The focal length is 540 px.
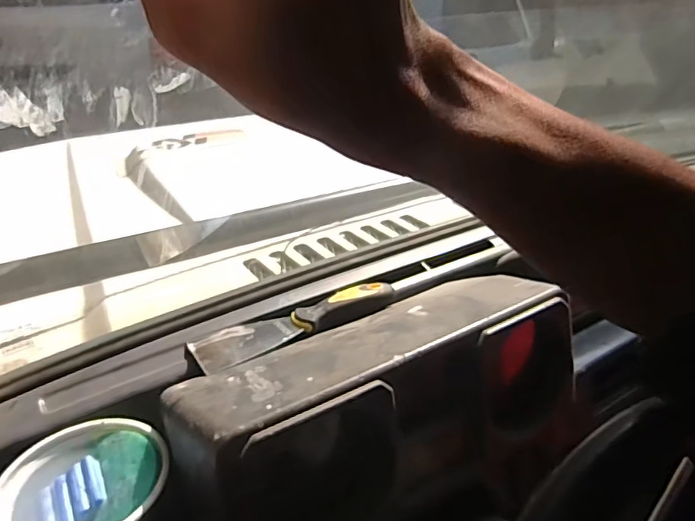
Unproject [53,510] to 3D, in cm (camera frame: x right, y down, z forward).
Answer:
(-20.2, 17.2, 37.1)

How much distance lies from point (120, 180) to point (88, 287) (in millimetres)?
421

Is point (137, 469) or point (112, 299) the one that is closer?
point (137, 469)

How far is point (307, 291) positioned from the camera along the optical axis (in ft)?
1.863

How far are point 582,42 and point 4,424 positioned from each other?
1.110 metres

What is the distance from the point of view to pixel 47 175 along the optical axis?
3.923 feet

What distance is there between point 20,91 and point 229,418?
0.703ft

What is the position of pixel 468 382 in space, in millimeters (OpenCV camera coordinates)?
(95, 95, 422)

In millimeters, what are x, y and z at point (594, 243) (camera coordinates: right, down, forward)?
(97, -7, 212)

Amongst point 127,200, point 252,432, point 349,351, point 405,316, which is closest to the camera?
point 252,432

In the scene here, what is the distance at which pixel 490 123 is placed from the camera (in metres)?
0.175

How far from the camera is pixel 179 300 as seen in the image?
27.29 inches

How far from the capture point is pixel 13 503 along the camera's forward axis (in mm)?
369

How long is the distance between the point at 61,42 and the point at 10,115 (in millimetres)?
40

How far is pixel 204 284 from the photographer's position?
0.724 meters

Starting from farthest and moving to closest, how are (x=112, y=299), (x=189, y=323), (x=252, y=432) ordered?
(x=112, y=299), (x=189, y=323), (x=252, y=432)

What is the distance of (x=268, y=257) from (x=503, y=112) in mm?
620

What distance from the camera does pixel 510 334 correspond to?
43.5 centimetres

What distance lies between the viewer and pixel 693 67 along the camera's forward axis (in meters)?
1.268

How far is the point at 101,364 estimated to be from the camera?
48.0 centimetres

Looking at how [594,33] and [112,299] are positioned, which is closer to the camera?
[112,299]

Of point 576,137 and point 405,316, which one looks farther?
point 405,316

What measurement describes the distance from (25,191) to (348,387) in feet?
3.452
